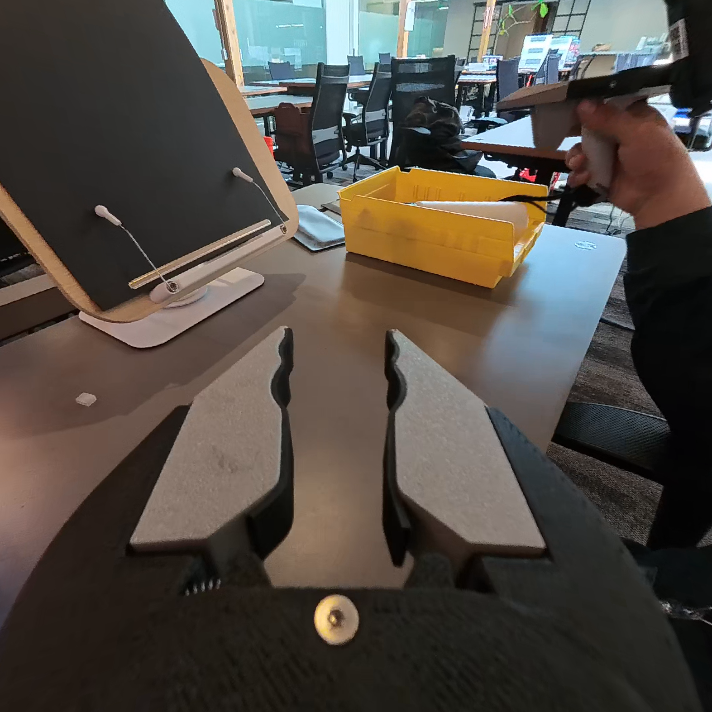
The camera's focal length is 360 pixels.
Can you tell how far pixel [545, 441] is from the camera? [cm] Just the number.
33.5
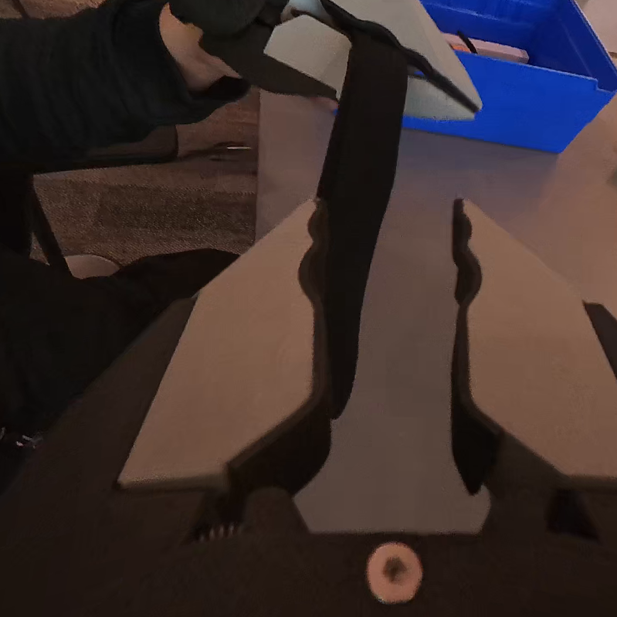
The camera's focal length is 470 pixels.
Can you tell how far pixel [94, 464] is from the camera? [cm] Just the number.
7.3
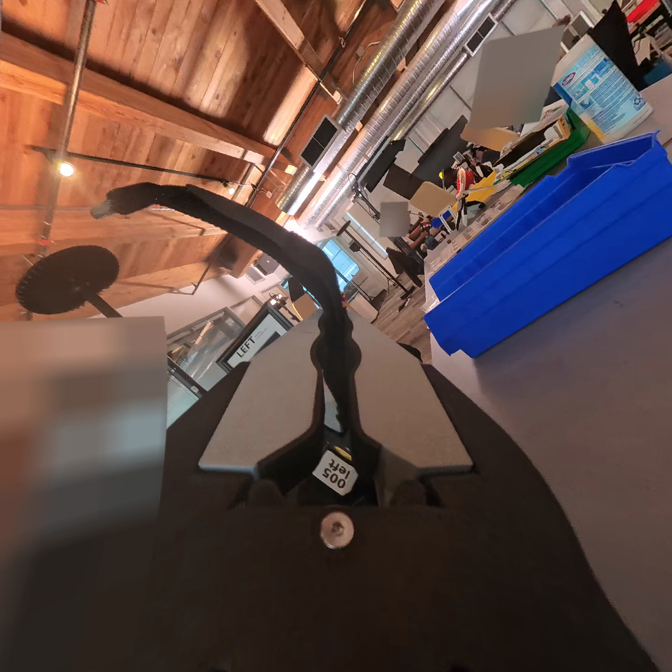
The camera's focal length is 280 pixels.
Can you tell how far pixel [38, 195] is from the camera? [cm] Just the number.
241.6
